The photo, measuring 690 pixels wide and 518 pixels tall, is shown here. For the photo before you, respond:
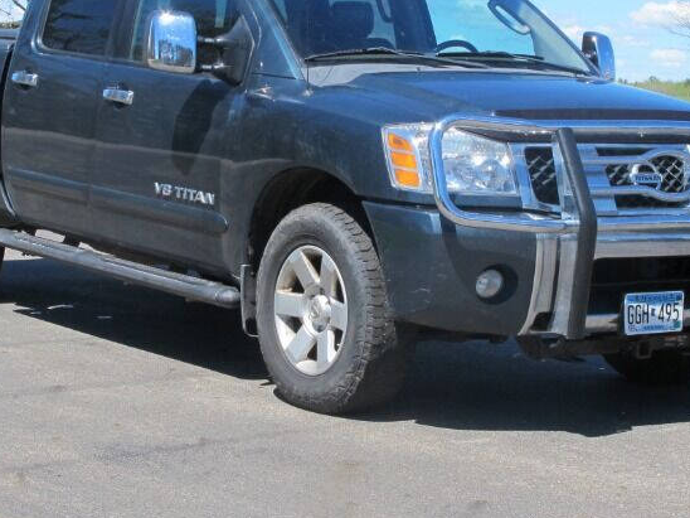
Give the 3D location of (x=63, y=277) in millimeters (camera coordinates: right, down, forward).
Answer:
(-1913, 128, 10364)

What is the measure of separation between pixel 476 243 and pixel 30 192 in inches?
131

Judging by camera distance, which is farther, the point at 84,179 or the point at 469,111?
the point at 84,179

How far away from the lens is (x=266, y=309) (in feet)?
21.9

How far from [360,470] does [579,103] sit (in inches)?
70.5

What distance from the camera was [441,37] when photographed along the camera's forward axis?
733cm

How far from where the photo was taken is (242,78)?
6850 mm

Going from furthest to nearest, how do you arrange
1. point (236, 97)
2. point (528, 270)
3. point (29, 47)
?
1. point (29, 47)
2. point (236, 97)
3. point (528, 270)

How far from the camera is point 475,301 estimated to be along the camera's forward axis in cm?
585

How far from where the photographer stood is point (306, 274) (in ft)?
21.1

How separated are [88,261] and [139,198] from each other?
55 cm

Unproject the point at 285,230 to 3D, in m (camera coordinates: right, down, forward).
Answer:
(-0.26, -0.12, 6.50)

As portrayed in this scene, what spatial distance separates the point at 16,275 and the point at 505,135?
17.6ft

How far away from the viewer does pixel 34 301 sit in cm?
934

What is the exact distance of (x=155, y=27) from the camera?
22.1ft

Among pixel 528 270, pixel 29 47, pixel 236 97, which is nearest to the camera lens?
pixel 528 270

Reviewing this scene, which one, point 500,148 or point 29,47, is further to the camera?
point 29,47

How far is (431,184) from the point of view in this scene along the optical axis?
5.80 meters

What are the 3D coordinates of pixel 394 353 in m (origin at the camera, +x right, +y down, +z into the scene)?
(0.20, 0.38, 6.15)

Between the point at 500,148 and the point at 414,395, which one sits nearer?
the point at 500,148

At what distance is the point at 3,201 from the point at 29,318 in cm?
71

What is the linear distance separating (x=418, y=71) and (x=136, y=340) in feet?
7.86

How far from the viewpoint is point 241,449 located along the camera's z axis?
5.80 meters
